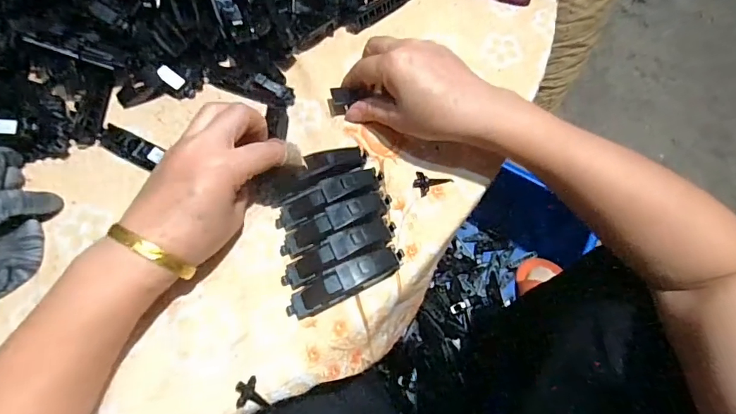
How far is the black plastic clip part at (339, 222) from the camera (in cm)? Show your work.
Edges: (281, 249), (384, 199)
Real size ≈ 8.1 cm
Size in pixels = sqrt((384 - 281)^2 + (249 - 199)^2) = 114 px
Focal length ≈ 440 px
Distance from the camera = focal length * real size / size in pixels = 440 * 8.1 / 114 = 31.3 cm
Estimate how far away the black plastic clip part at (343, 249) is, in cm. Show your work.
Edges: (282, 278), (389, 227)
Real size ≈ 8.1 cm
Size in pixels = sqrt((389 - 282)^2 + (278 - 227)^2) = 119 px
Distance from the camera = focal length * real size / size in pixels = 440 * 8.1 / 119 = 29.9 cm
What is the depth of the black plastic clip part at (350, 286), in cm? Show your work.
Edges: (286, 310), (397, 255)
Real size ≈ 8.2 cm
Size in pixels = sqrt((397 - 286)^2 + (310 - 255)^2) = 124 px
Distance from the camera = focal length * real size / size in pixels = 440 * 8.2 / 124 = 29.1 cm
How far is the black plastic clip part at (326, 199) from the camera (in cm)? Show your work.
Edges: (276, 221), (376, 175)
Real size ≈ 8.0 cm
Size in pixels = sqrt((376 - 276)^2 + (221 - 175)^2) = 110 px
Distance from the camera = focal length * real size / size in pixels = 440 * 8.0 / 110 = 32.0 cm
